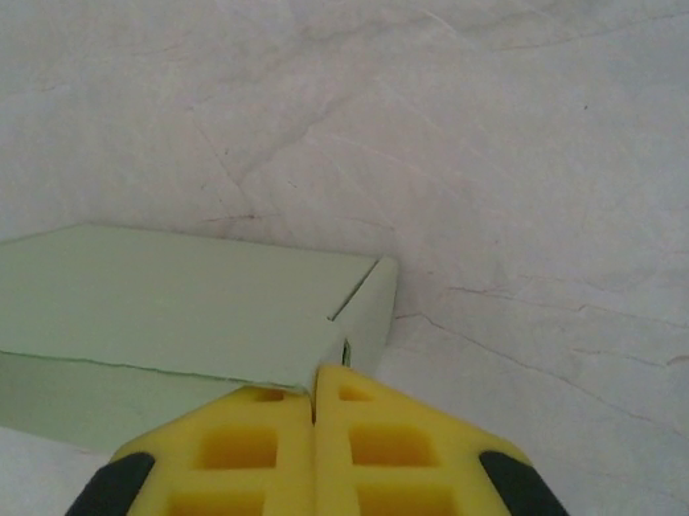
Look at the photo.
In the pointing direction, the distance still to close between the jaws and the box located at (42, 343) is 15 mm.
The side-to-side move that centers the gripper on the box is 56 mm to the left.
